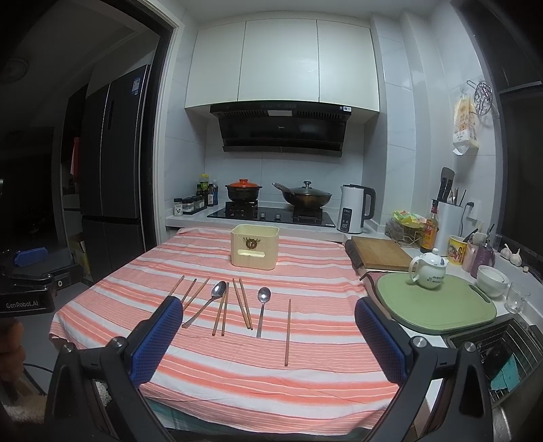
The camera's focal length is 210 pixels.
Find the real distance, not the image one, between point <198, 217> and point <240, 222>. I need it in millimeters.
Answer:
284 mm
From this vantage point, how far off is point <240, 222>? I need it in millimeters.
Answer:
1141 mm
Depth estimate for point <277, 362>, please. I need it in millimeters.
Answer:
346 mm
Point <151, 337> vs point <315, 119>: is the first one nearer the camera? Answer yes or no.
Answer:
Yes
Point <250, 279> further away than point <244, 303>? Answer yes or no.
Answer:
Yes
Give me the depth of point <198, 217>. I need it in millimeters.
Answer:
1209 mm
Now find how far point <151, 337> is from point <315, 119>. I need it in millimeters.
Answer:
1459 mm
Determine the distance from point <244, 303> to point <250, 279>. I need it in millimeters.
Answer:
130 mm
